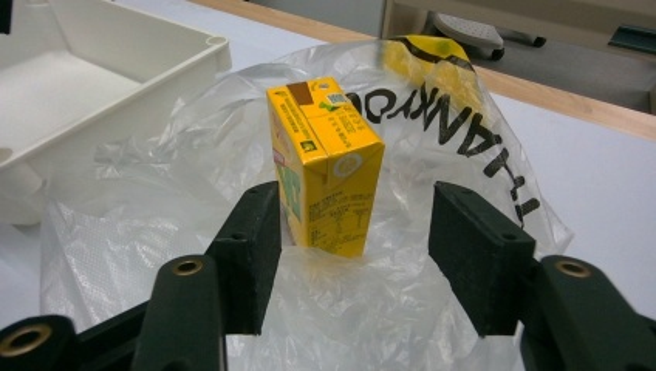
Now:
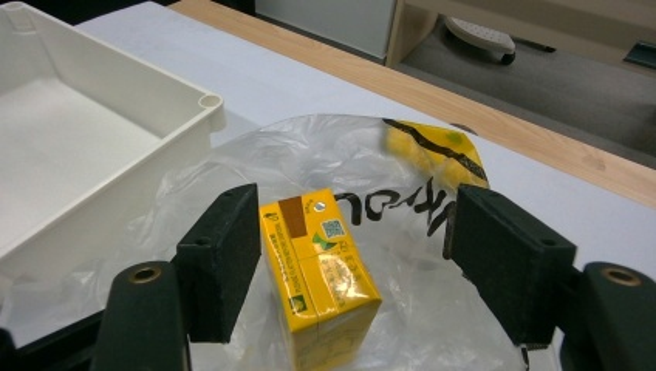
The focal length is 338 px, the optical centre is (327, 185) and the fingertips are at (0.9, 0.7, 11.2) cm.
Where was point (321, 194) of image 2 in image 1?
[324, 79]
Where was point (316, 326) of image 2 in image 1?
[326, 166]
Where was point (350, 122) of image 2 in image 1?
[348, 45]
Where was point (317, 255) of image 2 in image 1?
[323, 115]
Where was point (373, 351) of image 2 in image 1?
[381, 249]
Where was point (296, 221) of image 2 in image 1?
[303, 96]
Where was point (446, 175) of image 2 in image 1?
[437, 74]
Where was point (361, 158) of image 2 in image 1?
[359, 70]
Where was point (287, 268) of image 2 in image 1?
[296, 124]
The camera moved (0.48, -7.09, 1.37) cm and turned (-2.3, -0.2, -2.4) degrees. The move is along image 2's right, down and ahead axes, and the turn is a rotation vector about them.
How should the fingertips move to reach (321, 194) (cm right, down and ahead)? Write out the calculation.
Same point in image 1: (324, 79)
Lens distortion: small
With the camera's turn undone = (324, 79) rotated by (2.3, 0.2, 2.4) degrees = (330, 64)
Parallax in y = 64 − 194 = -130 px
Pixels from centre = 64 − 185 = -121 px
Depth = (focal length × move down − pixels from centre × move ahead) / parallax = (338 × (-7.09) − (-121) × 1.37) / (-130) = (-2396.42 − (-165.77)) / (-130) = -2230.65 / (-130) = 17.2 cm
Right of the camera = (x − centre x) × depth / focal length = (321 − 327) × 17.2 / 338 = -0.3 cm
Down from the camera = (y − centre y) × depth / focal length = (194 − 185) × 17.2 / 338 = 0.5 cm
From the fingertips = (right, down, depth) − fingertips = (-0.3, 0.5, 17.2) − (0.9, 0.7, 11.2) = (-1.2, -0.2, 6.0) cm
Between the fingers? no
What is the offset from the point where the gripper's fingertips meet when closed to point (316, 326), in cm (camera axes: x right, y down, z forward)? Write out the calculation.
Same point in image 1: (326, 166)
Lens distortion: small
With the camera's turn undone = (326, 166) rotated by (2.3, 0.2, 2.4) degrees = (328, 152)
Parallax in y = 152 − 326 = -174 px
Pixels from centre = 152 − 185 = -33 px
Depth = (focal length × move down − pixels from centre × move ahead) / parallax = (338 × (-7.09) − (-33) × 1.37) / (-174) = (-2396.42 − (-45.21)) / (-174) = -2351.21 / (-174) = 13.5 cm
Right of the camera = (x − centre x) × depth / focal length = (316 − 327) × 13.5 / 338 = -0.4 cm
Down from the camera = (y − centre y) × depth / focal length = (326 − 185) × 13.5 / 338 = 5.6 cm
From the fingertips = (right, down, depth) − fingertips = (-0.4, 5.6, 13.5) − (0.9, 0.7, 11.2) = (-1.3, 4.9, 2.3) cm
Between the fingers? no
